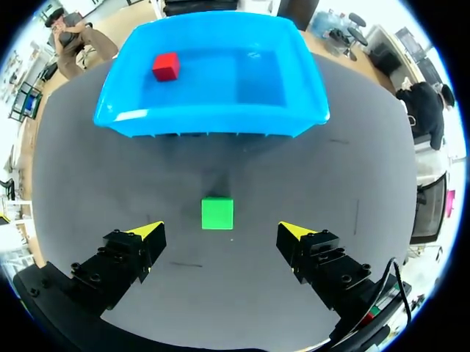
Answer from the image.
**Question:** In this picture, how far from the camera is the red cube at (165,69)? A rough figure will do. Say it as you would aloud.
**Answer:** Six inches

**Question:** gripper aperture needed for the green cube at (217,209)? A rough figure will do. Say it as you would aloud.
**Answer:** One inch

**Question:** Which of the green cube at (217,209) or the blue plastic box is the shorter distance from the camera?
**Answer:** The green cube

